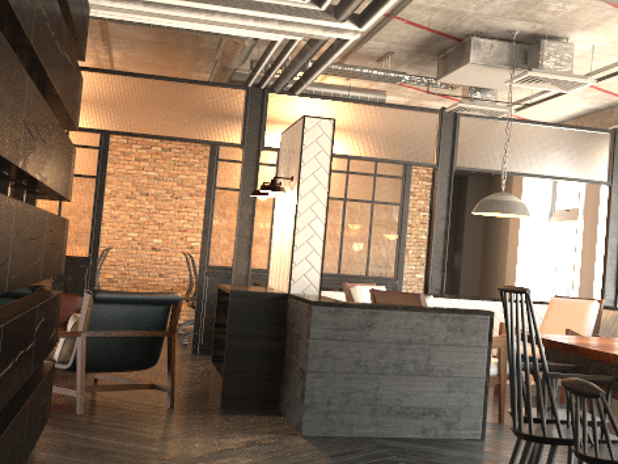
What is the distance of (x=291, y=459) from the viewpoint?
6.02 m

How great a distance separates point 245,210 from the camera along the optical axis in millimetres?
10983

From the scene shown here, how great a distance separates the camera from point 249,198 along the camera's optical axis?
36.1ft

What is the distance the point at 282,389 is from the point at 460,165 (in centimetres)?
427

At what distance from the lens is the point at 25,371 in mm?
4495

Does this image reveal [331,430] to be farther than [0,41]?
Yes

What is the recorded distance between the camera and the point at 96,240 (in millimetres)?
11805

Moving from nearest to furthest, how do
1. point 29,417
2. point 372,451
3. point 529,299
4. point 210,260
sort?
point 529,299
point 29,417
point 372,451
point 210,260

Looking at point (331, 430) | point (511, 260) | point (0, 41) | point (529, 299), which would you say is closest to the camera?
point (0, 41)

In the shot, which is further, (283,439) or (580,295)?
(580,295)

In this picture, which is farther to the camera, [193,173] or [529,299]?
[193,173]

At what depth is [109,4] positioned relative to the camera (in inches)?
306

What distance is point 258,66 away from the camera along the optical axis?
9.77m

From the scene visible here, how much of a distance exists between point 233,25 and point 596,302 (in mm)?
4190

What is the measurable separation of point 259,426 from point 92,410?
1.14 metres

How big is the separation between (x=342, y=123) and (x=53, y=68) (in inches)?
271

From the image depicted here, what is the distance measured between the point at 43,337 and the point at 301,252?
2.99 m

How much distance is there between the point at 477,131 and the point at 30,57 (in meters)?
7.95

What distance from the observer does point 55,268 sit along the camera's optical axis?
5.56 metres

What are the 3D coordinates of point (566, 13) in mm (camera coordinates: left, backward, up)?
(-1962, -8131, 1676)

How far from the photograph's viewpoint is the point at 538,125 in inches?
450

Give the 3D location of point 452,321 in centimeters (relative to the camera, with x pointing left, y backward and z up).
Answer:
(-93, -694, -58)

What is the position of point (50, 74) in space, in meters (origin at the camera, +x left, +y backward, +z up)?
(0.94, -4.31, 0.59)
